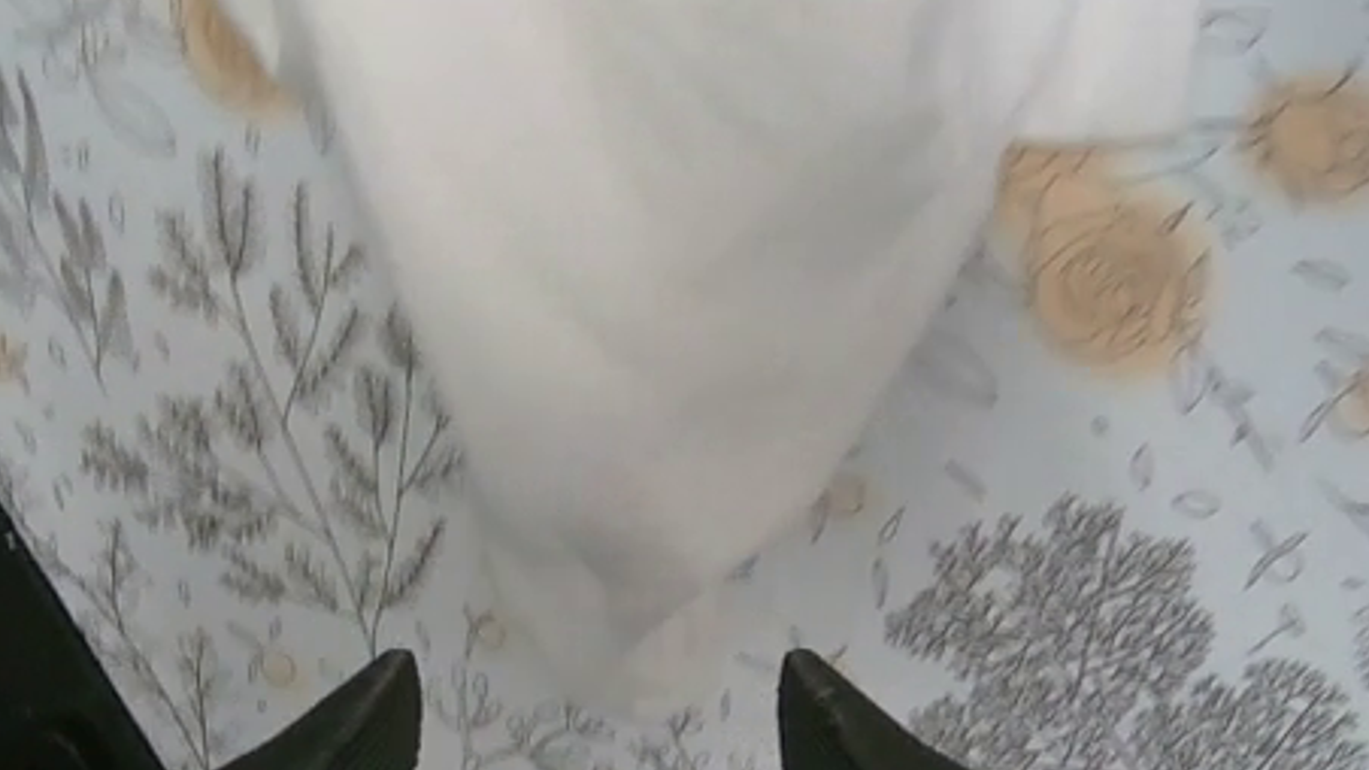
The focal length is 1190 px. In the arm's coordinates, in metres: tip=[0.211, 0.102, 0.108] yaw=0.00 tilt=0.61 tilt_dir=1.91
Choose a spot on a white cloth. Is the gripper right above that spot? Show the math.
White cloth: at (549, 86)
Spot straight below the gripper: (711, 482)
Error right in the image ≈ -0.018 m
Error up in the image ≈ 0.072 m
Image right, in the arm's axes = (cos(yaw), sin(yaw)) = (cos(0.00), sin(0.00)) = (1.000, 0.000)
Image up, in the arm's axes = (-sin(yaw), cos(yaw)) = (0.000, 1.000)
Move = error right * image right + error up * image up = -0.018 * (1.000, 0.000) + 0.072 * (0.000, 1.000) = (-0.018, 0.072) m
Target = tip + move = (0.211, 0.102) + (-0.018, 0.072) = (0.193, 0.174) m
Length of the move = sqrt((-0.018)^2 + 0.072^2) = 0.074 m
Lined up (within 0.02 m)? 0.074 >= 0.02, so no
